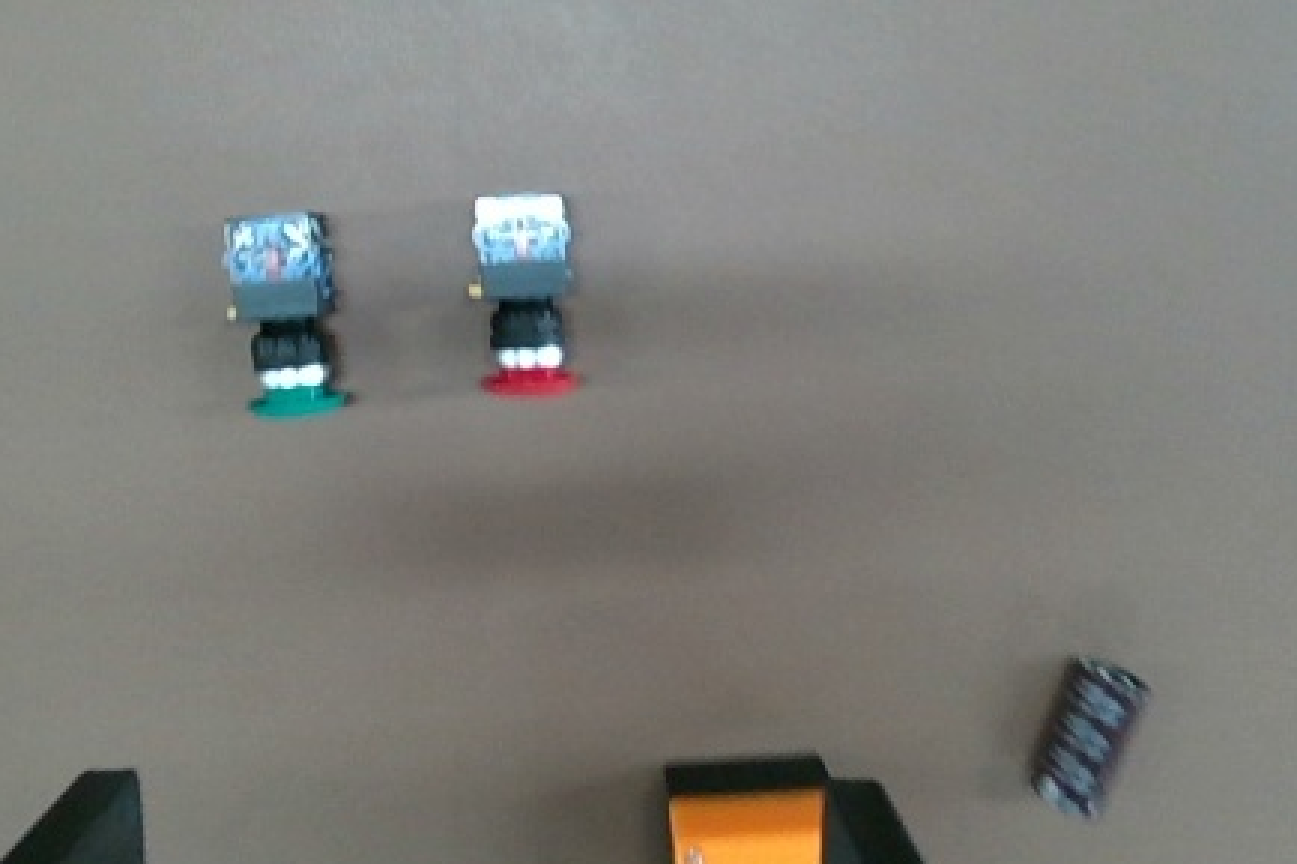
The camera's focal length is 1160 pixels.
How far from the camera would you say the small dark cylinder at (x=1089, y=733) is? (Unit: cm) No need to be exact. Don't use digits.

forty-nine centimetres

What's the span of the small dark cylinder at (x=1089, y=733) along its longest direction? (Unit: cm) No need to be exact. Don't use digits.

seven centimetres

